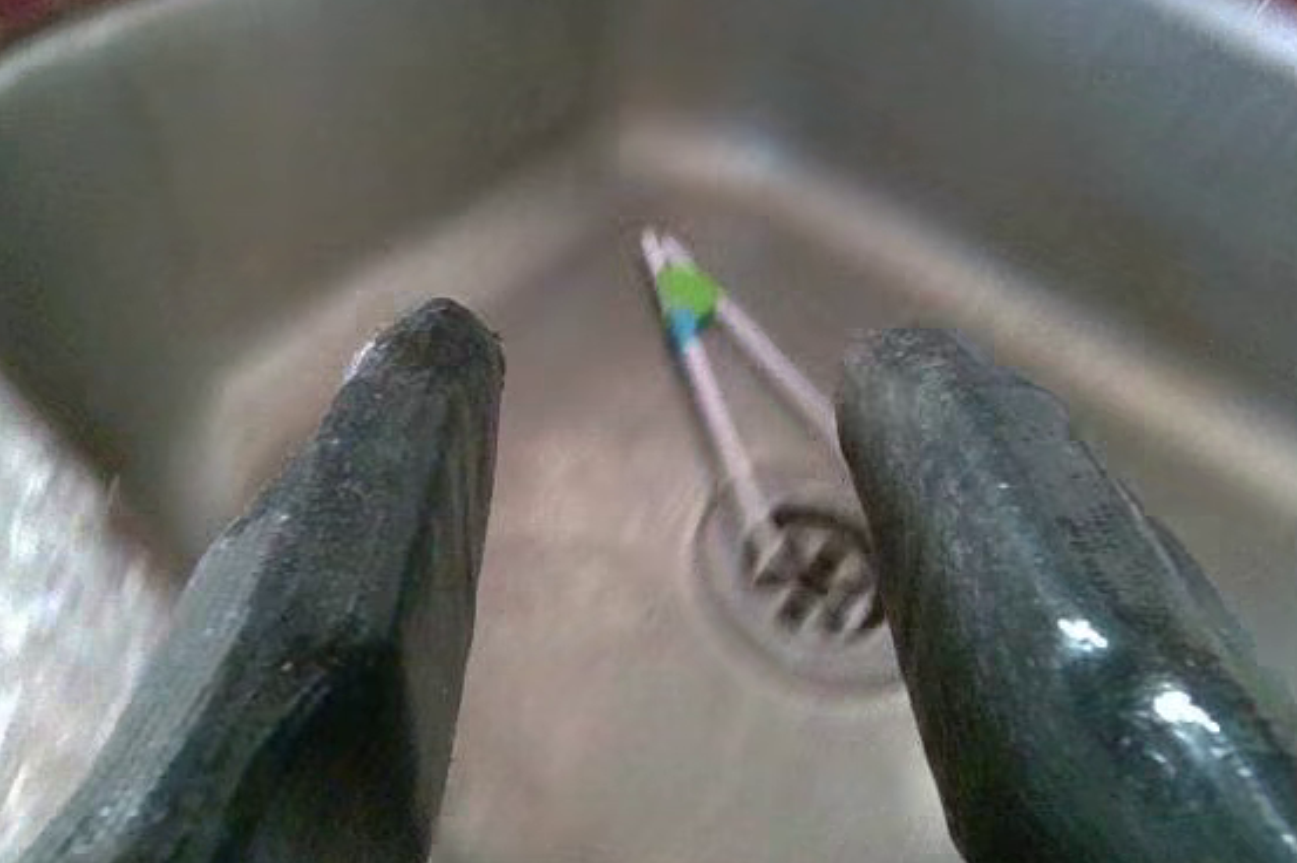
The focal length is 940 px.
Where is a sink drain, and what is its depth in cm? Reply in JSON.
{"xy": [803, 608], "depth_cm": 30.9}
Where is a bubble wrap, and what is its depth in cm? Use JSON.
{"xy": [12, 615], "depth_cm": 8.7}
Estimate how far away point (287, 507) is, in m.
0.066
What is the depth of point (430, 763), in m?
0.072
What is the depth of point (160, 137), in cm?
25.6
